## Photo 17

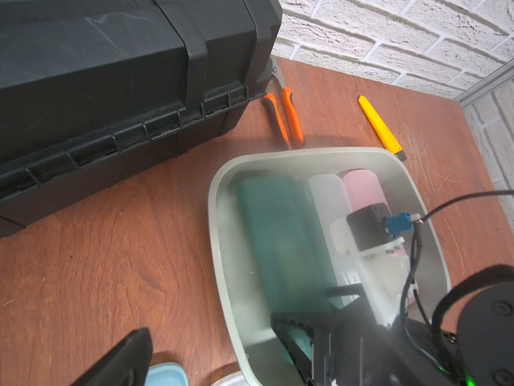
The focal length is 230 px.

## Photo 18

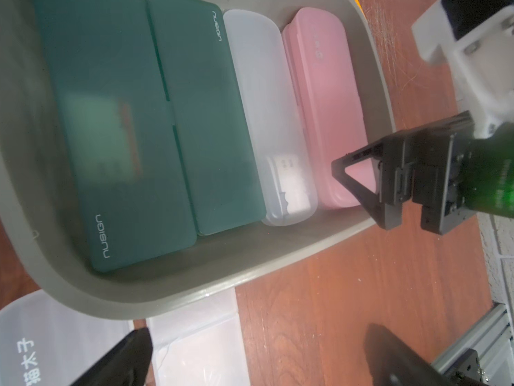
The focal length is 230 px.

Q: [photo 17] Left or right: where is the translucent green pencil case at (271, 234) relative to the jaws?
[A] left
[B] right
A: [B]
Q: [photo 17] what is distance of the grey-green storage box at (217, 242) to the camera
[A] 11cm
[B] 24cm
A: [B]
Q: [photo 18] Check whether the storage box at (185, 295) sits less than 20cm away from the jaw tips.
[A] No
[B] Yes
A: [B]
